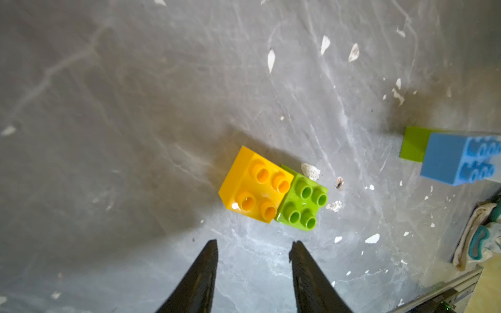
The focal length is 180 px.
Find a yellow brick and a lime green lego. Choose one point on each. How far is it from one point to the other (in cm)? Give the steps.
Yellow brick: pixel (256, 184), depth: about 9.7 cm
Lime green lego: pixel (305, 198), depth: about 10.8 cm
Difference in the image plane: about 3.2 cm
Depth difference = 10.8 - 9.7 = 1.1 cm
Straight-line distance = sqrt(difference in the image plane^2 + depth difference^2) = sqrt(3.2^2 + 1.1^2) = 3.4 cm
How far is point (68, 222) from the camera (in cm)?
8.1
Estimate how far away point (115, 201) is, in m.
0.087
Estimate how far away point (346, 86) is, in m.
0.134
